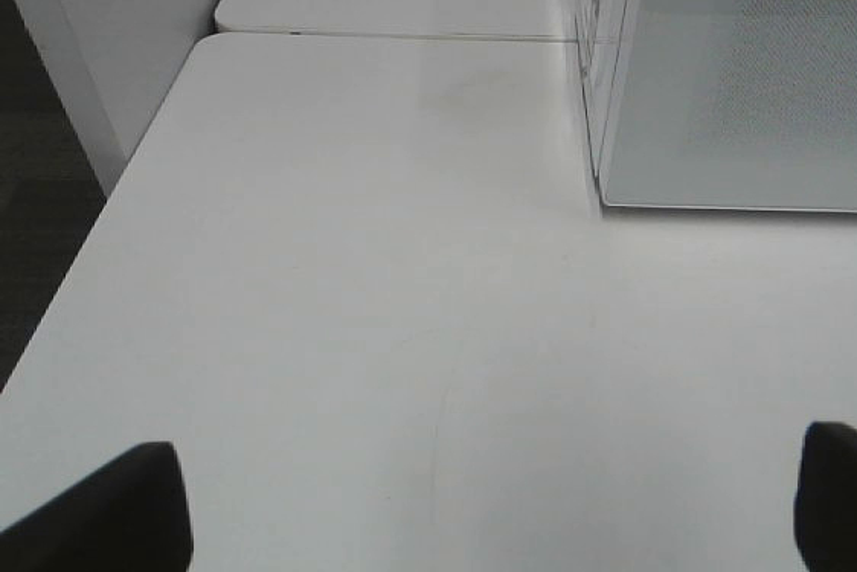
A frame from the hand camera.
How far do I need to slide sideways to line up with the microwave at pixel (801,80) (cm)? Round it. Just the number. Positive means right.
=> 19
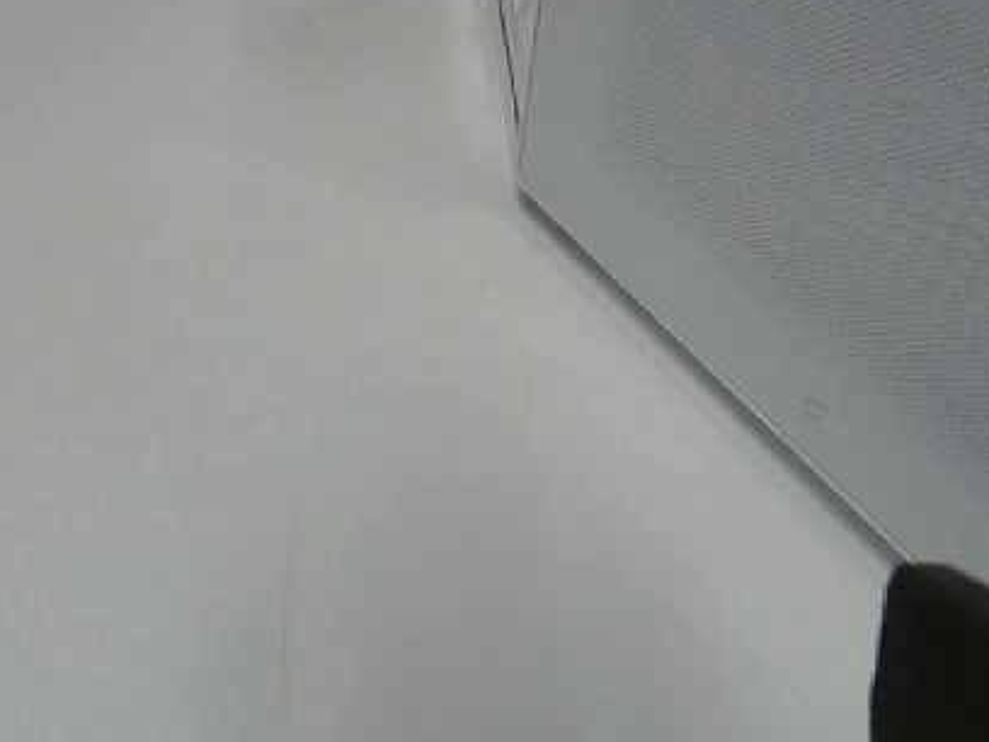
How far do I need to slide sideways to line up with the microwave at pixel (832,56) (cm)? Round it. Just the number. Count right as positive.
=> 14
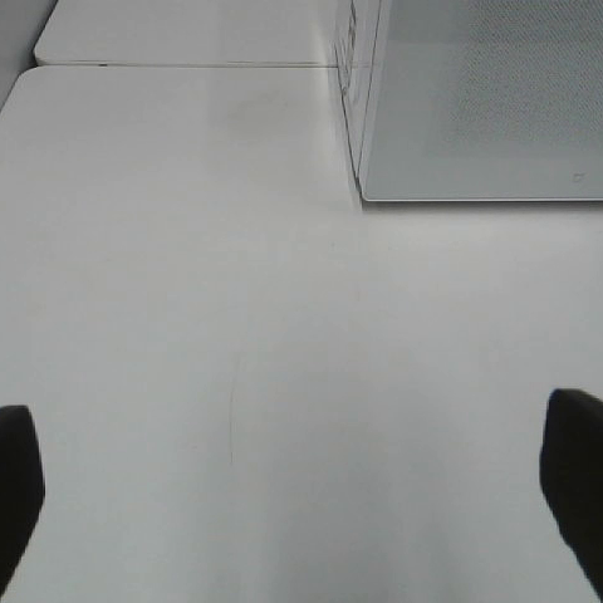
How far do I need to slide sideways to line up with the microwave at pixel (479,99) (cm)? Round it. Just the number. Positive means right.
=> 15
